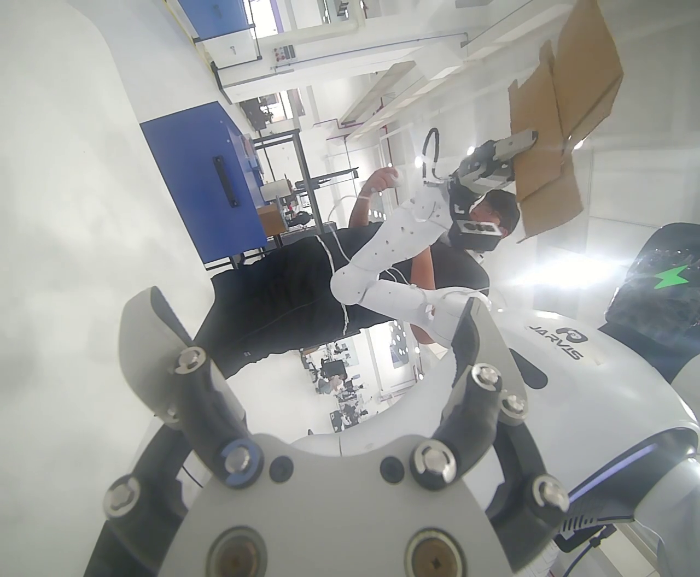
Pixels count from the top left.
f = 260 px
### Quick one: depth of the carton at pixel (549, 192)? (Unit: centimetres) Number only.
26.9

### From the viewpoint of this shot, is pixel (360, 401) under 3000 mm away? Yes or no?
No.

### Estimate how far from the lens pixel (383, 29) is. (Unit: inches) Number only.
181.2

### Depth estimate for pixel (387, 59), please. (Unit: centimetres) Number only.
506.8

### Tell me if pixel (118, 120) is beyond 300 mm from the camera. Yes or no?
Yes.

